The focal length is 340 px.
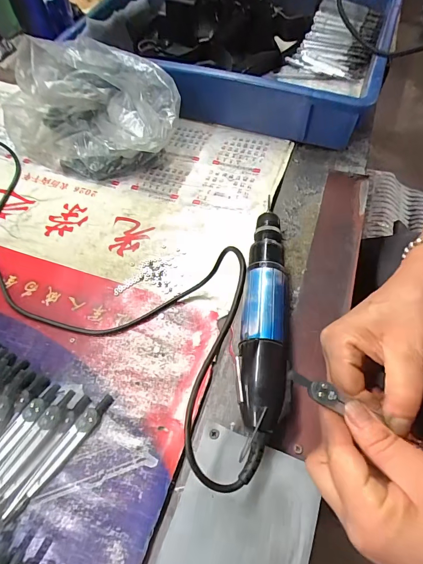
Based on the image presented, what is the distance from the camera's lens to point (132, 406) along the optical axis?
29.1 cm

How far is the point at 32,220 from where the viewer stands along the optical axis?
15.85 inches

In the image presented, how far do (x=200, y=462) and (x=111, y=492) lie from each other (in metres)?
0.071

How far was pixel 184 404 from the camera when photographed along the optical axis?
0.951ft

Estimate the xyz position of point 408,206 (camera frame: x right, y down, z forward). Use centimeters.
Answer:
(61.5, -23.6, 108.2)

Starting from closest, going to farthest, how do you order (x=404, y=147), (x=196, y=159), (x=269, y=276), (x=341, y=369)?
(x=341, y=369)
(x=269, y=276)
(x=196, y=159)
(x=404, y=147)

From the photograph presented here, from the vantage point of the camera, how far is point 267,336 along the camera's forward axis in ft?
0.906

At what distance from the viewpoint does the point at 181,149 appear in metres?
0.457

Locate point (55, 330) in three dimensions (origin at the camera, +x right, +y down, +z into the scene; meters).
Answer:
(-0.151, 0.047, 0.331)

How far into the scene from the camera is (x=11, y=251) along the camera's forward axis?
1.246ft

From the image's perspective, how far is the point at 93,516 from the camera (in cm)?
25.2

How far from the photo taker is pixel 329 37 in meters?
0.507

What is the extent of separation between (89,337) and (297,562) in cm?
24.0

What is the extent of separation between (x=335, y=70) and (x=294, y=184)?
0.231m

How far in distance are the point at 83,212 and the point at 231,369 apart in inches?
10.05

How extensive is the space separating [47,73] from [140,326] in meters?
0.346

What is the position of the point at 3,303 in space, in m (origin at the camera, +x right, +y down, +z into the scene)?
(-0.211, 0.022, 0.346)

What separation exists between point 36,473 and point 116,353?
10.9 centimetres

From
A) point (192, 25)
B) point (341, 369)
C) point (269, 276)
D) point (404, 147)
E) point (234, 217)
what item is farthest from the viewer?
point (404, 147)

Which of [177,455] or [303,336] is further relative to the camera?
[303,336]

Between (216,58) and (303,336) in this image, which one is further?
(216,58)

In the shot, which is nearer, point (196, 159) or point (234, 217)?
point (234, 217)

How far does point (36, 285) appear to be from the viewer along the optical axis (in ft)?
1.173
